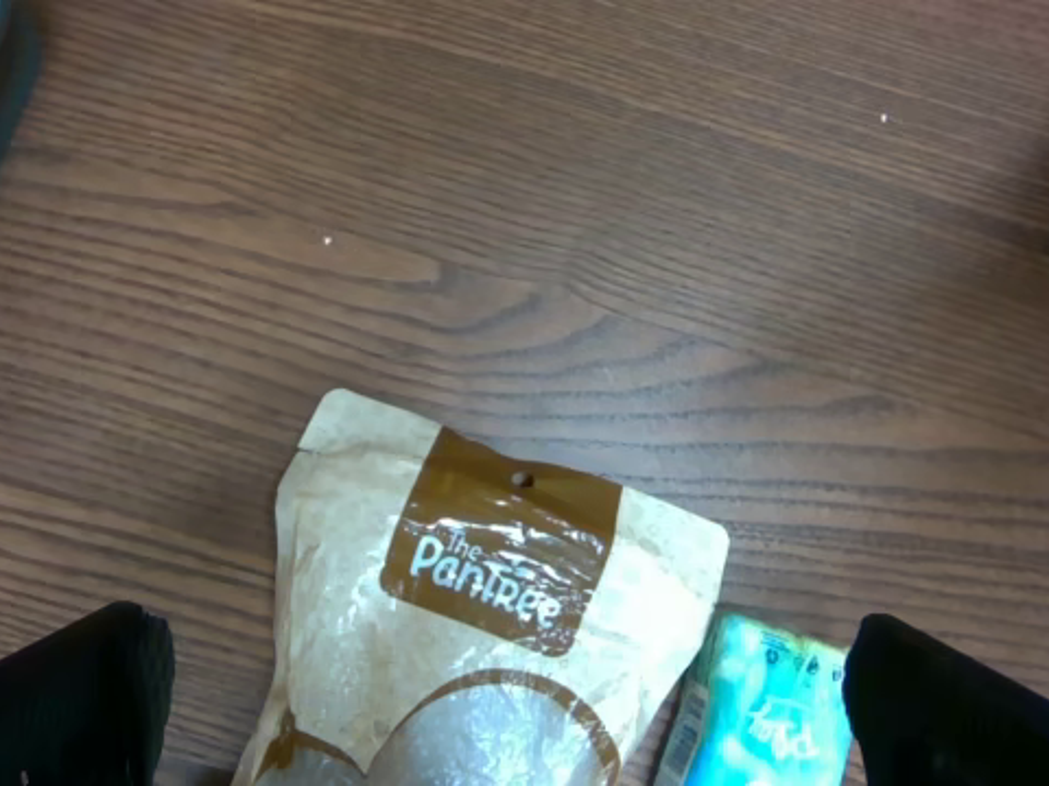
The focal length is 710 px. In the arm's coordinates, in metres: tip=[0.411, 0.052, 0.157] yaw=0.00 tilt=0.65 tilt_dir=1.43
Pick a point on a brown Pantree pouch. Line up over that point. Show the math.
Brown Pantree pouch: pixel (497, 588)
Where the gripper would land: (455, 576)
Error right in the image ≈ 0.013 m
Error up in the image ≈ -0.004 m
Image right, in the arm's axes = (cos(yaw), sin(yaw)) = (cos(0.00), sin(0.00)) = (1.000, 0.000)
Image up, in the arm's axes = (-sin(yaw), cos(yaw)) = (0.000, 1.000)
Move = error right × image right + error up × image up = 0.013 × (1.000, 0.000) + (-0.004) × (0.000, 1.000) = (0.013, -0.004) m
Target = tip + move = (0.411, 0.052) + (0.013, -0.004) = (0.424, 0.048) m
Distance to move = √(0.013² + (-0.004)²) = 0.014 m
Lined up already (within 0.02 m)? 0.014 < 0.02, so yes
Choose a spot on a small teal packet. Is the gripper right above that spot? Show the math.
Small teal packet: pixel (759, 732)
Where the gripper would land: (455, 576)
Error right in the image ≈ 0.099 m
Error up in the image ≈ -0.050 m
Image right, in the arm's axes = (cos(yaw), sin(yaw)) = (cos(0.00), sin(0.00)) = (1.000, 0.000)
Image up, in the arm's axes = (-sin(yaw), cos(yaw)) = (0.000, 1.000)
Move = error right × image right + error up × image up = 0.099 × (1.000, 0.000) + (-0.050) × (0.000, 1.000) = (0.099, -0.050) m
Target = tip + move = (0.411, 0.052) + (0.099, -0.050) = (0.510, 0.002) m
Distance to move = √(0.099² + (-0.050)²) = 0.111 m
Lined up (within 0.02 m)? 0.111 ≥ 0.02, so no
